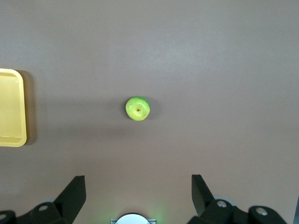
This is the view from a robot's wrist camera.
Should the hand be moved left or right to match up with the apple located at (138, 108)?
left

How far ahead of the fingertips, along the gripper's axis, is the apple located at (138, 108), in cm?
42.1

